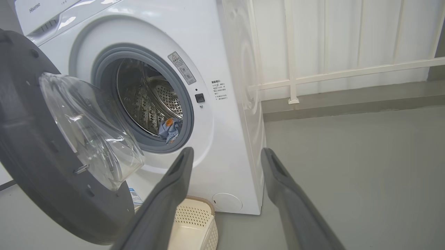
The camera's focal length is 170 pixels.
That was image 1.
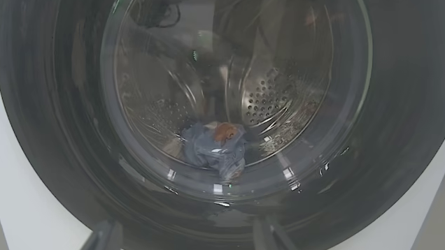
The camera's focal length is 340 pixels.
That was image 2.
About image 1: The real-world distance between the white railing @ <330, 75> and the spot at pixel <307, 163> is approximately 73.1 cm.
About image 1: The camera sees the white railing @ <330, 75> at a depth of 114.2 cm.
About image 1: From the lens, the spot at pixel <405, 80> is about 109.1 cm away.
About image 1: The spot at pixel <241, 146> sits 46.7 cm from the camera.
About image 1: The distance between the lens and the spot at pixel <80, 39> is 43.9 cm.
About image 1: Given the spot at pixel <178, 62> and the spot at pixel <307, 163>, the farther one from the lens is the spot at pixel <307, 163>.
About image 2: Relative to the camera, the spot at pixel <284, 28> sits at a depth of 40.6 cm.
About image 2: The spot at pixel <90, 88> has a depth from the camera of 37.9 cm.
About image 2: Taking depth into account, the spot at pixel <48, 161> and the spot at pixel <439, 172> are 49.9 cm apart.
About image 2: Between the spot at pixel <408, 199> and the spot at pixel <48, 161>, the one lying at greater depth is the spot at pixel <408, 199>.
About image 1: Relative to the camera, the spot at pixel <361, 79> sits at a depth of 116.9 cm.
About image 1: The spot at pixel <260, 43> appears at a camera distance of 119.3 cm.
